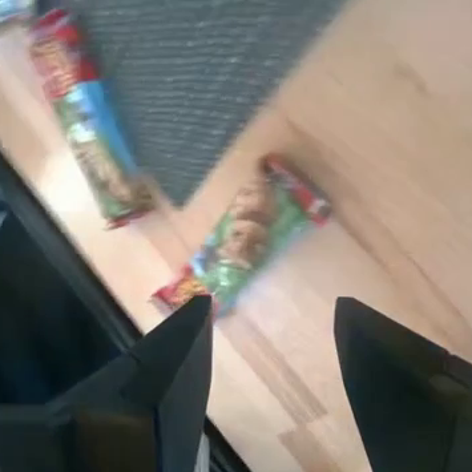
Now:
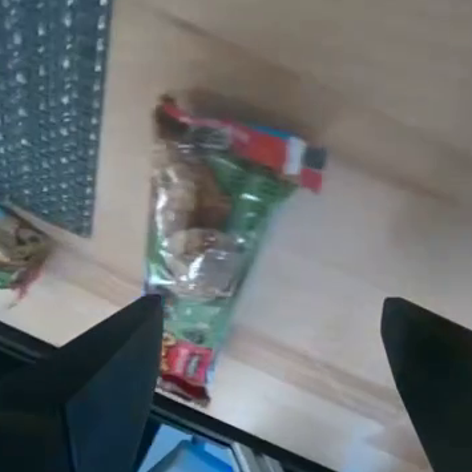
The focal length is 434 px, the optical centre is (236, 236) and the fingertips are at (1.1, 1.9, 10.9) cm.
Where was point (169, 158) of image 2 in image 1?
[256, 181]
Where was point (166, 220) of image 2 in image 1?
[238, 211]
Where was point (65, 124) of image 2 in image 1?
[207, 143]
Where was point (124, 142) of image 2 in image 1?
[236, 164]
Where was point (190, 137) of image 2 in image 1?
[272, 176]
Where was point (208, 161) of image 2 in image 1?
[275, 190]
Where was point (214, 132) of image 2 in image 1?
[285, 178]
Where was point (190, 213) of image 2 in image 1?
[253, 212]
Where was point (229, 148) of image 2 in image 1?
[288, 188]
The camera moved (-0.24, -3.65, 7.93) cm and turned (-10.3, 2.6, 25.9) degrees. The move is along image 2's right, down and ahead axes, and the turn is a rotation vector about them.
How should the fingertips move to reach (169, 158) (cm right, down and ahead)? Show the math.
Same point in image 1: (256, 181)
Lens distortion: small
Without the rotation = (256, 181) rotated by (10.3, -2.6, -25.9) degrees = (192, 103)
Disparity in y = 103 − 158 = -55 px
Pixels from centre = 103 − 236 = -133 px
Depth = (focal length × move down − pixels from centre × move ahead) ÷ disparity = (434 × (-3.65) − (-133) × 7.93) ÷ (-55) = (-1584.1 − (-1054.69)) ÷ (-55) = -529.41 ÷ (-55) = 9.6 cm
Right of the camera = (x − centre x) × depth ÷ focal length = (169 − 236) × 9.6 ÷ 434 = -1.5 cm
Down from the camera = (y − centre y) × depth ÷ focal length = (158 − 236) × 9.6 ÷ 434 = -1.7 cm
From the fingertips = (right, down, depth) − fingertips = (-1.5, -1.7, 9.6) − (1.1, 1.9, 10.9) = (-2.6, -3.6, -1.3) cm
If I closed now, would that point be between the fingertips? no
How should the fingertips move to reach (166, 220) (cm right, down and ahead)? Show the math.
Same point in image 1: (238, 211)
Lens distortion: small
Without the rotation = (238, 211) rotated by (10.3, -2.6, -25.9) degrees = (190, 140)
Disparity in y = 140 − 220 = -80 px
Pixels from centre = 140 − 236 = -96 px
Depth = (focal length × move down − pixels from centre × move ahead) ÷ disparity = (434 × (-3.65) − (-96) × 7.93) ÷ (-80) = (-1584.1 − (-761.28)) ÷ (-80) = -822.82 ÷ (-80) = 10.3 cm
Right of the camera = (x − centre x) × depth ÷ focal length = (166 − 236) × 10.3 ÷ 434 = -1.7 cm
Down from the camera = (y − centre y) × depth ÷ focal length = (220 − 236) × 10.3 ÷ 434 = -0.4 cm
From the fingertips = (right, down, depth) − fingertips = (-1.7, -0.4, 10.3) − (1.1, 1.9, 10.9) = (-2.8, -2.3, -0.6) cm
If I closed now, would that point be between the fingertips? no
